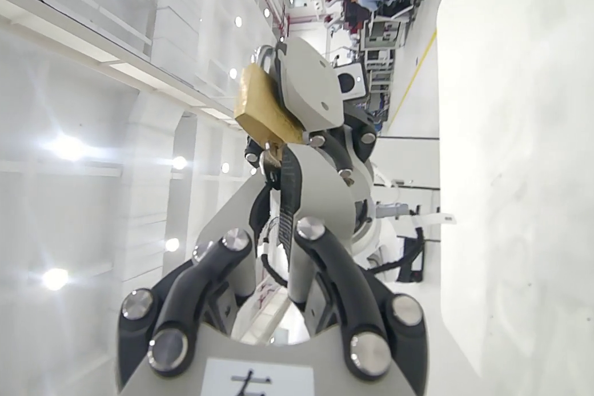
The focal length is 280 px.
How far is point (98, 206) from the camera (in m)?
3.590
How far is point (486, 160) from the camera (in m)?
0.361
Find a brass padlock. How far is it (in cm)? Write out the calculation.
Pixel: (260, 107)
Edge pixels: (241, 125), (278, 101)
Span in the image = √((278 − 241)² + (125 − 101)²) = 44 px
Real span ≈ 2.8 cm
Depth = focal length × real span / span in the image = 280 × 2.8 / 44 = 17.8 cm
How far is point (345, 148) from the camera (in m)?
0.206
